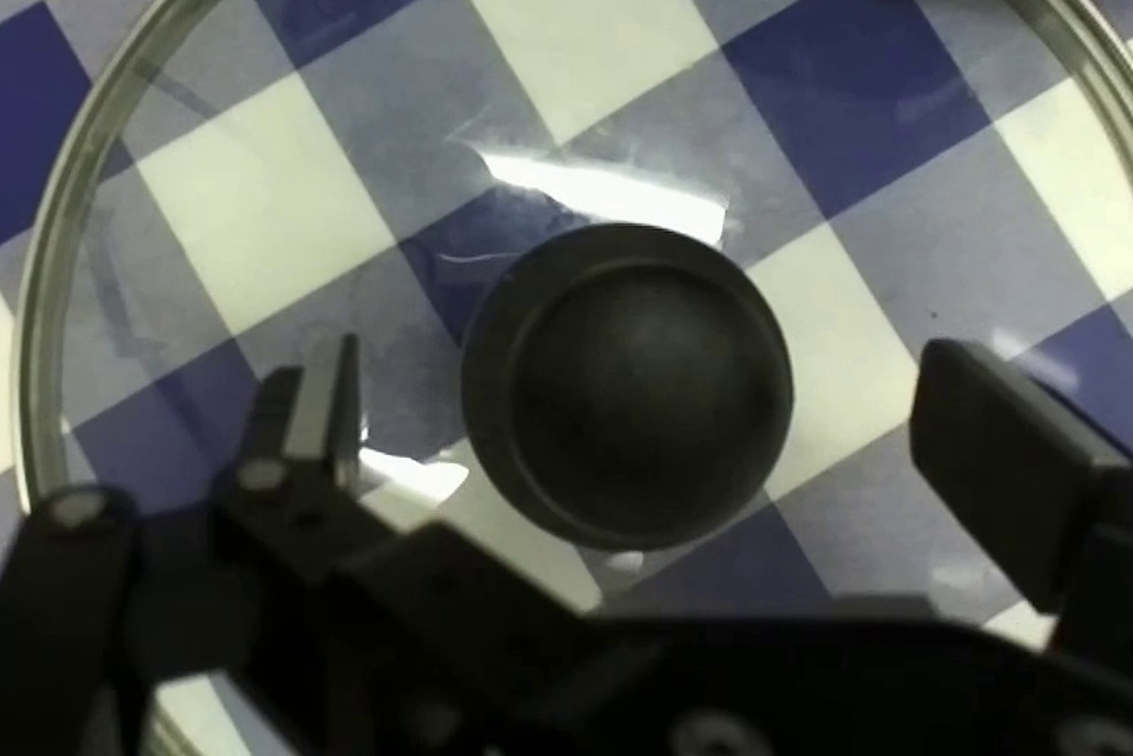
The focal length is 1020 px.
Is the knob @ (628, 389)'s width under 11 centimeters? yes
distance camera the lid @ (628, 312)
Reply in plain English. 16.5 centimeters or so.
